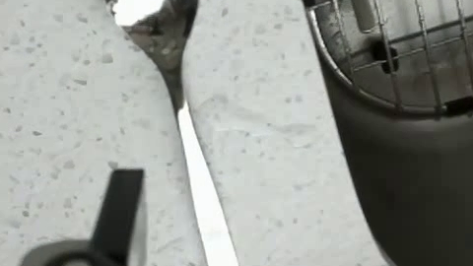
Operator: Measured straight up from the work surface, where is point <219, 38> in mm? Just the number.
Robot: 0
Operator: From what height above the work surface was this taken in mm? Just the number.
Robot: 255
